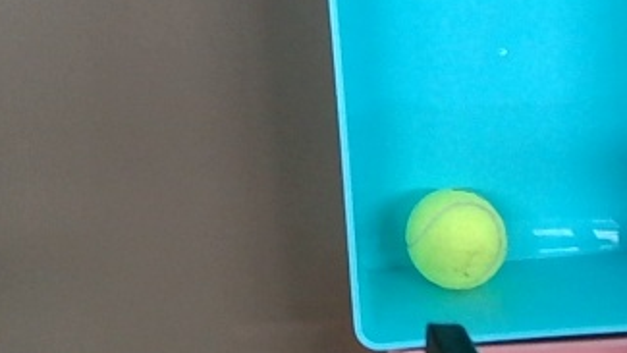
the yellow-green tennis ball span across: 6.5 centimetres
distance from camera to the yellow-green tennis ball: 48.2 centimetres
